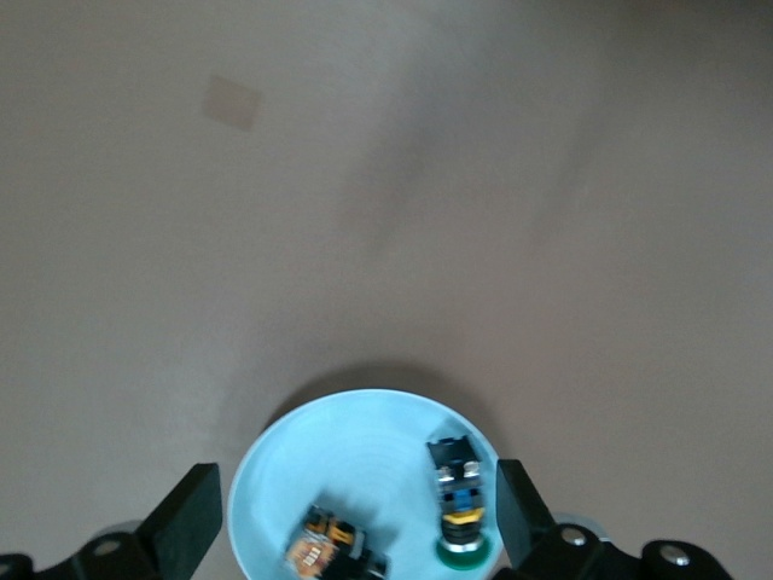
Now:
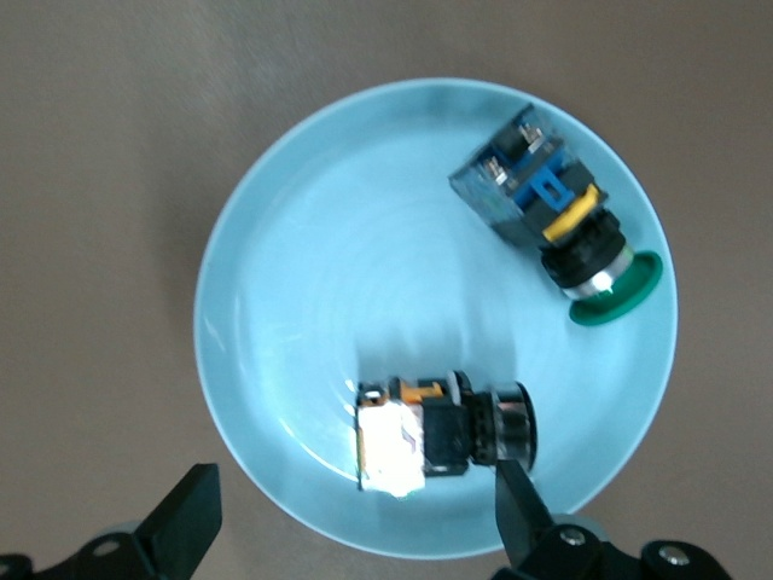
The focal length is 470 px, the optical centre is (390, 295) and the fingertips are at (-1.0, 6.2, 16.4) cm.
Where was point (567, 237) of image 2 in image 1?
[454, 524]
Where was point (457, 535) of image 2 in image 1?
out of view
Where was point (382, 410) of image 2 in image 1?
[315, 536]
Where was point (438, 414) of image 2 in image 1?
[342, 558]
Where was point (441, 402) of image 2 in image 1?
[347, 553]
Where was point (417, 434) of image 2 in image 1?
[325, 562]
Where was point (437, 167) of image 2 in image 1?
[425, 432]
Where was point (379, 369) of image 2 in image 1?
[327, 503]
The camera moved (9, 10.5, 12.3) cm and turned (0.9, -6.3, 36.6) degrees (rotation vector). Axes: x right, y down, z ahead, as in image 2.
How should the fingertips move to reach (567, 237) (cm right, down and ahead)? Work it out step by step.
In image 1: (454, 524)
Lens distortion: small
Corrected for the turn = (454, 524) rotated by (-0.9, 6.3, -36.6) degrees = (638, 438)
Parallax in y = 438 - 237 = 201 px
Pixels from centre = 438 - 295 = 143 px
Depth = (focal length * move down - pixels from centre * move ahead) / parallax = (470 * 10.5 - 143 * 12.3) / 201 = (4935 - 1758.9) / 201 = 3176.1 / 201 = 15.8 cm
Right of the camera = (x - centre x) * depth / focal length = (567 - 390) * 15.8 / 470 = 6.0 cm
Down from the camera = (y - centre y) * depth / focal length = (237 - 295) * 15.8 / 470 = -1.9 cm
Offset = (right, down, depth) - fingertips = (6.0, -1.9, 15.8) - (-1.0, 6.2, 16.4) = (7.0, -8.1, -0.6) cm
Between the fingers? no
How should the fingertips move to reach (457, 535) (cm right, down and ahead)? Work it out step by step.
In image 1: out of view, so can't triangulate
Depth ~ 19.5 cm
Right of the camera = (x - centre x) * depth / focal length = (457 - 390) * 19.5 / 470 = 2.8 cm
Down from the camera = (y - centre y) * depth / focal length = (535 - 295) * 19.5 / 470 = 10.0 cm
Offset = (right, down, depth) - fingertips = (2.8, 10.0, 19.5) - (-1.0, 6.2, 16.4) = (3.8, 3.8, 3.1) cm
Between the fingers? no
